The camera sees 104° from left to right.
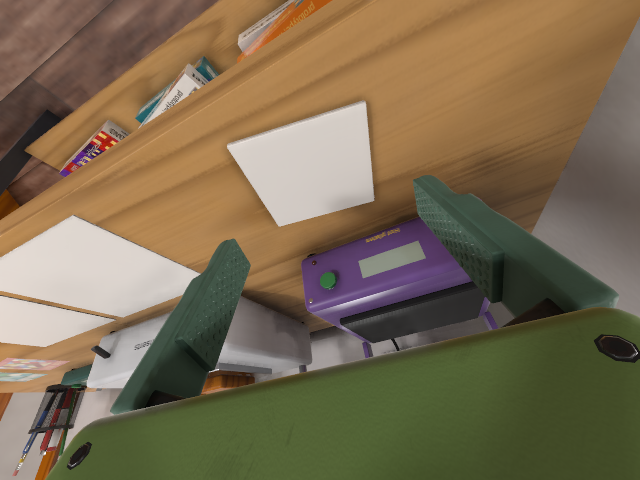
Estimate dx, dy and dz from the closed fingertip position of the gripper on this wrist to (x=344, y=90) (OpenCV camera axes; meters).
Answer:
(0.012, -0.083, 0.006)

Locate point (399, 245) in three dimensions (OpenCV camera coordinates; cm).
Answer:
(7.9, 0.5, 25.1)

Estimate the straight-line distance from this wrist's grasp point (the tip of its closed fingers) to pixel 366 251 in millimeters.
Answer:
127

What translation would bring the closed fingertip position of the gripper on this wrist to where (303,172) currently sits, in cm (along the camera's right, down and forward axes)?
(-1.5, -4.4, 4.8)

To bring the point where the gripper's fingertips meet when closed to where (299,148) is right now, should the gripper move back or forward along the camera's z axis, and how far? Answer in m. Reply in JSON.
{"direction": "forward", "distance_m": 0.030}

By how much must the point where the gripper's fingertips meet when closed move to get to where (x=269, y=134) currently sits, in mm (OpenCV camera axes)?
(-36, -61, 18)

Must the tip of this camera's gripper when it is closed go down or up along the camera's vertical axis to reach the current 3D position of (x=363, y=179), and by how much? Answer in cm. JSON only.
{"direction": "up", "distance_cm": 4.2}

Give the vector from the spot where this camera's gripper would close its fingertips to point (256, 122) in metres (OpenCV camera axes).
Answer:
(-0.043, -0.067, 0.014)

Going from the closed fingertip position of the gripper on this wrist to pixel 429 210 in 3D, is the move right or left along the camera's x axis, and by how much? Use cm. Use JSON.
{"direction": "right", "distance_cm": 4.9}

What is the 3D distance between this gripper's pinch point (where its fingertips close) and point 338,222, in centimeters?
11.4

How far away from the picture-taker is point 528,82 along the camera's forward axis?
0.165m

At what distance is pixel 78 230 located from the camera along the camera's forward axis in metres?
0.213

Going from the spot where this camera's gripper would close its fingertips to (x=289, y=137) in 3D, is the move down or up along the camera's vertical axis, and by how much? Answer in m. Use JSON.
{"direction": "up", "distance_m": 0.061}

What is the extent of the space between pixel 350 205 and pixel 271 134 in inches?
3.88

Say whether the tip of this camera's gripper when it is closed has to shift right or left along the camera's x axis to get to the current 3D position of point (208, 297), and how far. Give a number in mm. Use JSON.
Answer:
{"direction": "left", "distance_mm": 51}

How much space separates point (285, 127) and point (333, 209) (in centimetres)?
9.1

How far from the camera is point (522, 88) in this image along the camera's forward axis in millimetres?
167

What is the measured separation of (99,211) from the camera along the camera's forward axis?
0.661 ft

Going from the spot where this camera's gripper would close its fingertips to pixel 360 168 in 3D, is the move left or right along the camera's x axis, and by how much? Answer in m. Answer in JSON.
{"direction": "right", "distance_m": 0.029}

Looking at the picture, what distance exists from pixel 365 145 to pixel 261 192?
89 millimetres
